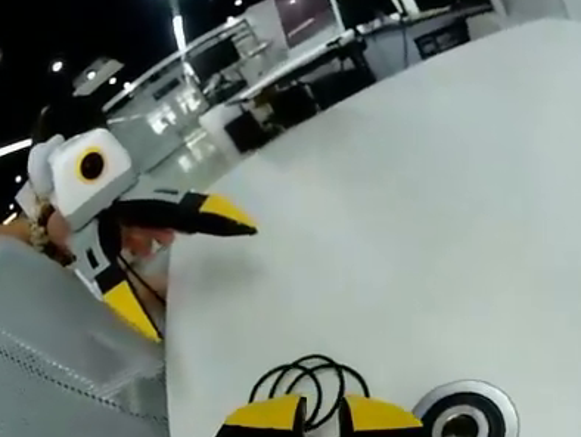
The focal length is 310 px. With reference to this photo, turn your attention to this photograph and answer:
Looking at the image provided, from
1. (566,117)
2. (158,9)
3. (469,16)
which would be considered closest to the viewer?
(566,117)

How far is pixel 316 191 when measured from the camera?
0.308 meters

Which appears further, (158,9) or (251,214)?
(158,9)

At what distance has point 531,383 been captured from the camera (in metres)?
0.084

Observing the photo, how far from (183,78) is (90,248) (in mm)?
4866

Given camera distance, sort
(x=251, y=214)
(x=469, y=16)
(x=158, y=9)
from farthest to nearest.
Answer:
(x=158, y=9)
(x=469, y=16)
(x=251, y=214)

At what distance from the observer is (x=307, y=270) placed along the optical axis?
0.218 m

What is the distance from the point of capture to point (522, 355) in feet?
0.314

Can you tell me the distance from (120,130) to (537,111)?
5171 mm

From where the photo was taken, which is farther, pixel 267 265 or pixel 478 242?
pixel 267 265

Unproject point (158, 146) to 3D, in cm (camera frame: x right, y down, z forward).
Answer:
(-208.0, -113.3, 450.5)

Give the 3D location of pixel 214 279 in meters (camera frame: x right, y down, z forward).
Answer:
(-0.070, 0.055, 0.274)

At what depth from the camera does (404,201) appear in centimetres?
22.4

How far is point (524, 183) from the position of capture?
0.169 metres

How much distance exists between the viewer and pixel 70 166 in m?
0.199

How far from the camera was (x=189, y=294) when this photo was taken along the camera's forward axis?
277 mm

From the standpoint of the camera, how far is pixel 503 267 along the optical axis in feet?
0.442

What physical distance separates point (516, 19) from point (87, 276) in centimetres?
194.0

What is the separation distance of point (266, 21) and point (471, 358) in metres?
4.950

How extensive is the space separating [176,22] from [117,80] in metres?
1.225

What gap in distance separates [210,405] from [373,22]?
108.87 inches

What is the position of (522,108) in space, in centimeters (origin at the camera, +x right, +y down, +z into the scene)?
(23.7, -12.1, 24.4)

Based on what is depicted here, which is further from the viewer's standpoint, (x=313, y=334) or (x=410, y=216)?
(x=410, y=216)
